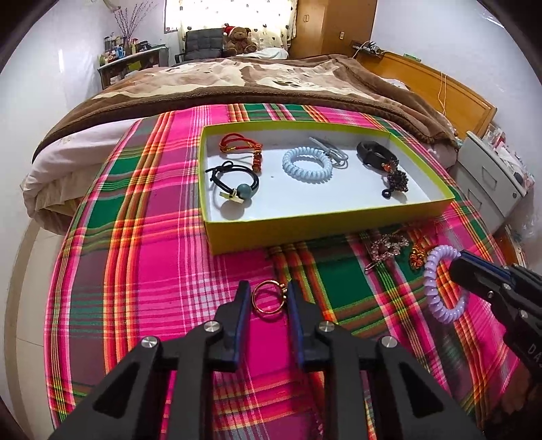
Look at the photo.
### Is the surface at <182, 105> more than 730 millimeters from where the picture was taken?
No.

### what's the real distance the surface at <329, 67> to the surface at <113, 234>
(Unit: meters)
My estimate is 1.804 meters.

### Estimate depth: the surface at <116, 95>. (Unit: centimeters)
About 46.4 centimeters.

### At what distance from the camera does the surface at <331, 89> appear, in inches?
The camera is 30.7 inches from the surface at <331, 89>.

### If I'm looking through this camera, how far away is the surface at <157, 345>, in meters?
Close to 0.063 meters.

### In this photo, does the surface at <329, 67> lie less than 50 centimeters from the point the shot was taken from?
No.

